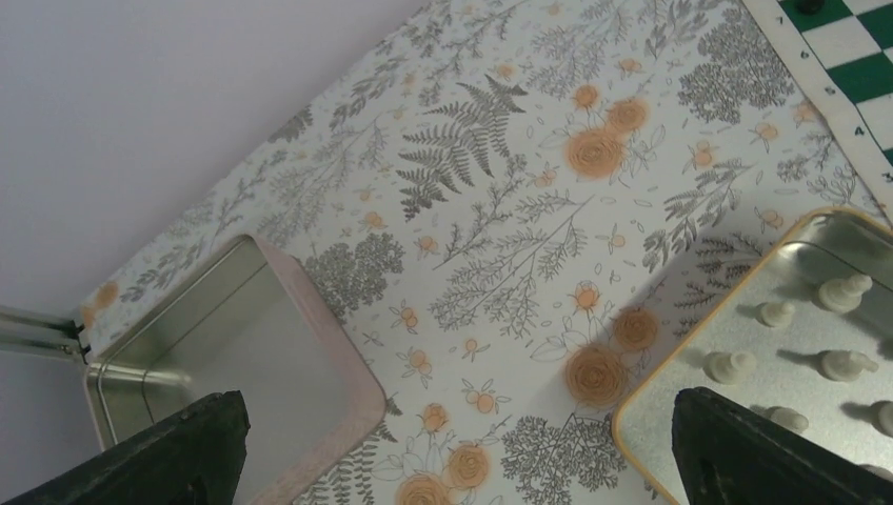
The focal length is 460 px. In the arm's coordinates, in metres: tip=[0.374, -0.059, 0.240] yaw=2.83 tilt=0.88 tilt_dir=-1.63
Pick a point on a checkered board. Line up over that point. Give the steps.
Checkered board: at (832, 44)
Spot straight below the gripper: (559, 435)
Error right in the image ≈ 0.225 m
Error up in the image ≈ 0.266 m
Image right, in the arm's axes = (cos(yaw), sin(yaw)) = (cos(2.83), sin(2.83)) = (-0.952, 0.307)
Image up, in the arm's axes = (-sin(yaw), cos(yaw)) = (-0.307, -0.952)
Move = error right * image right + error up * image up = 0.225 * (-0.952, 0.307) + 0.266 * (-0.307, -0.952) = (-0.296, -0.184) m
Goal = tip + move = (0.374, -0.059) + (-0.296, -0.184) = (0.078, -0.243) m
Length of the move = sqrt((-0.296)^2 + (-0.184)^2) = 0.349 m
Lined up before moving (within 0.02 m)? 0.349 >= 0.02, so no
